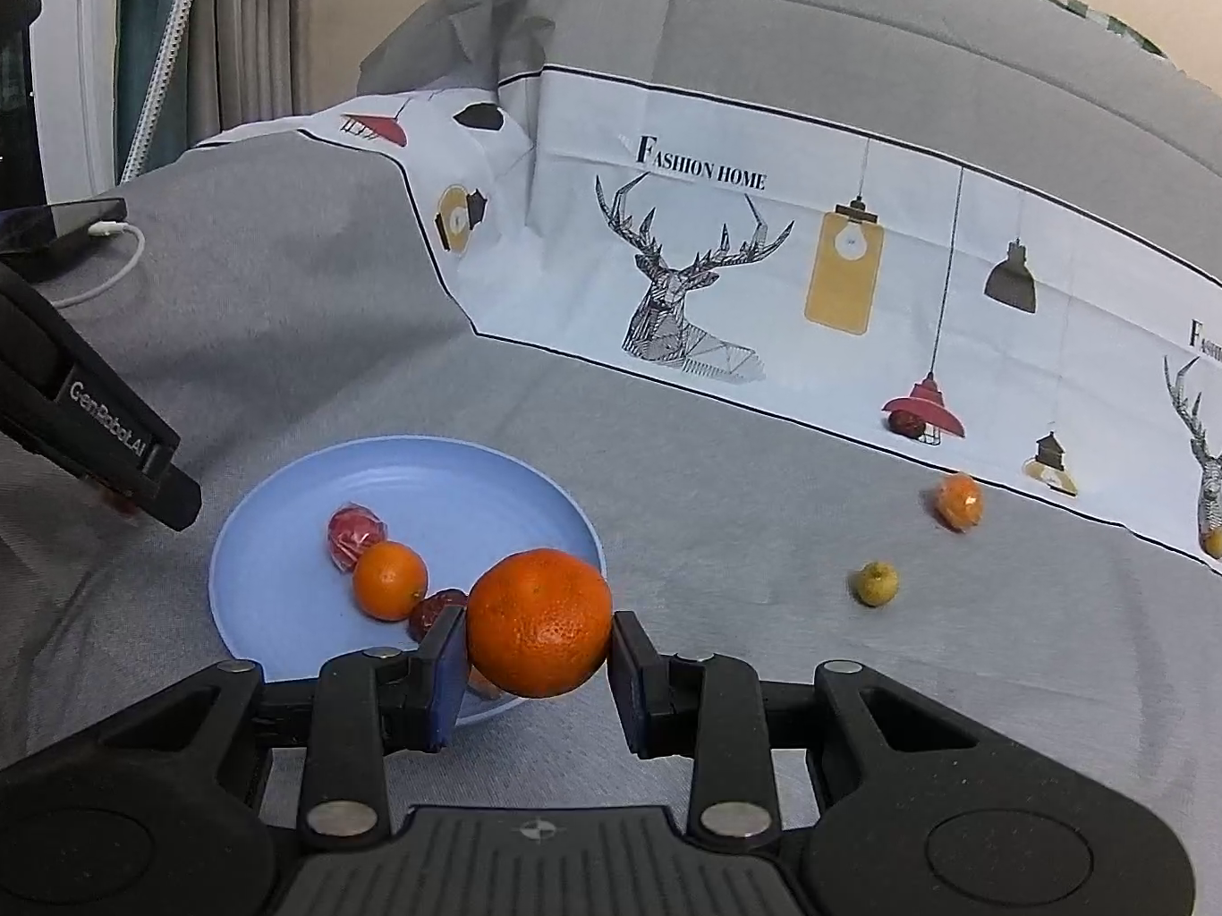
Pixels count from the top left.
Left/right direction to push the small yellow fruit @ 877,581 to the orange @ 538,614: left.
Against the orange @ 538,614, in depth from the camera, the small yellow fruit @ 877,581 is farther.
